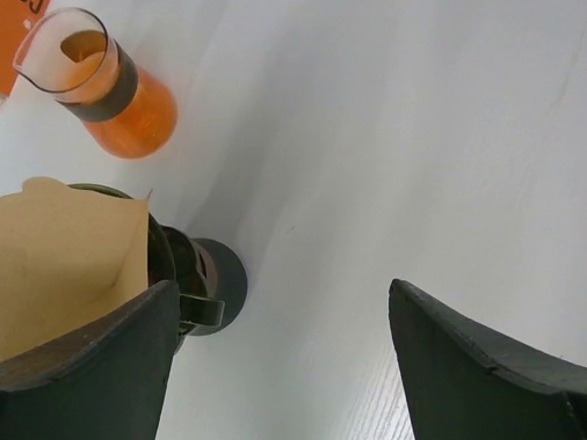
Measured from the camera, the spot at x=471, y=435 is 3.3 in away.
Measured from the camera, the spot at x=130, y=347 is 4.0 in away.
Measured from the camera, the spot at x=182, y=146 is 18.0 in away.
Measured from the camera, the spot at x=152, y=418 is 4.7 in away.
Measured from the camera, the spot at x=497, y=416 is 2.9 in away.
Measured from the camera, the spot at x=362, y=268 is 16.2 in away.
